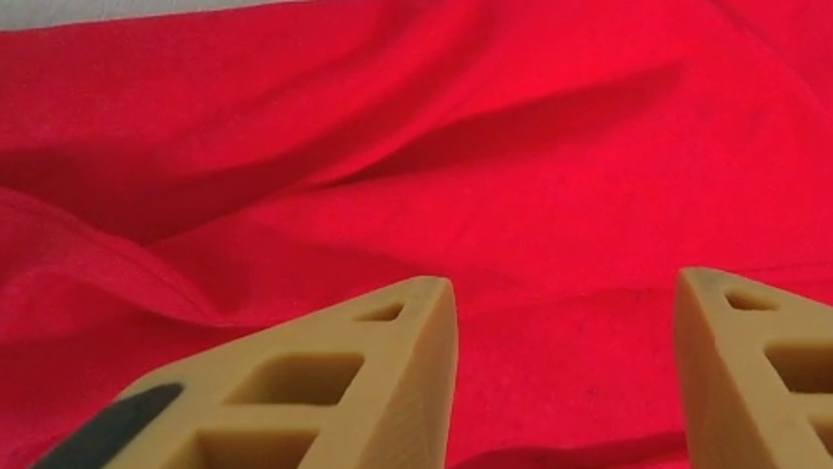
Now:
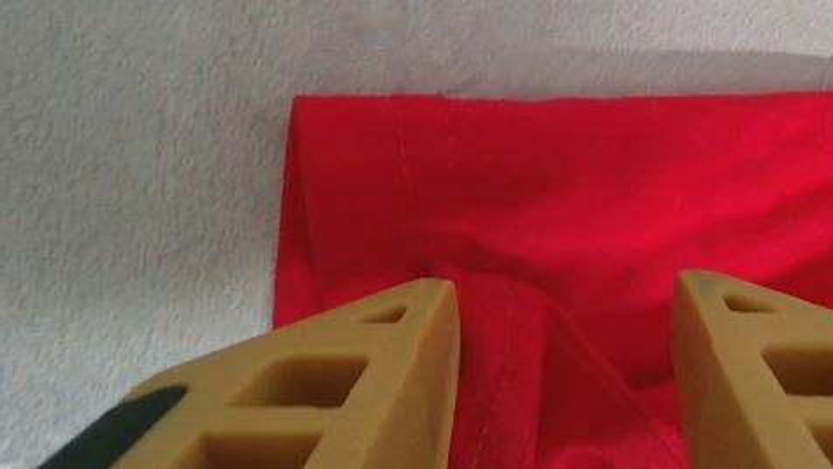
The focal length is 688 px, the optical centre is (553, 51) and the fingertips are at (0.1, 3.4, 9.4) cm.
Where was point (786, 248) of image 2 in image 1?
[288, 119]
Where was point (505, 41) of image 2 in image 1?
out of view
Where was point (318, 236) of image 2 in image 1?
out of view
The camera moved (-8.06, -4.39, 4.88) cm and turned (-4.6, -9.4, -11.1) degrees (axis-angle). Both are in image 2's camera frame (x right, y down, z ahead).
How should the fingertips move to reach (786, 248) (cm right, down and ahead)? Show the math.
Same point in image 1: (288, 119)
Lens distortion: small
With the camera's turn undone = (288, 119) rotated by (4.6, 9.4, 11.1) degrees = (408, 23)
Disparity in x = 408 - 786 = -378 px
Pixels from centre = 408 - 553 = -145 px
Depth = (focal length * move right - pixels from centre * move ahead) / disparity = (688 * (-8.06) - (-145) * 4.88) / (-378) = (-5545.28 - (-707.6)) / (-378) = -4837.68 / (-378) = 12.8 cm
Right of the camera = (x - centre x) * depth / focal length = (786 - 553) * 12.8 / 688 = 4.3 cm
Down from the camera = (y - centre y) * depth / focal length = (248 - 51) * 12.8 / 688 = 3.7 cm
Offset = (right, down, depth) - fingertips = (4.3, 3.7, 12.8) - (0.1, 3.4, 9.4) = (4.2, 0.3, 3.4) cm
Between the fingers? no
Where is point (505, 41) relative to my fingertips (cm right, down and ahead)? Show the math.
Same point in image 1: out of view, so can't triangulate
Depth: about 11.4 cm
Right of the camera = (x - centre x) * depth / focal length = (505 - 553) * 11.4 / 688 = -0.8 cm
Down from the camera = (y - centre y) * depth / focal length = (41 - 51) * 11.4 / 688 = -0.2 cm
Offset = (right, down, depth) - fingertips = (-0.8, -0.2, 11.4) - (0.1, 3.4, 9.4) = (-0.9, -3.6, 2.0) cm
Between the fingers? no
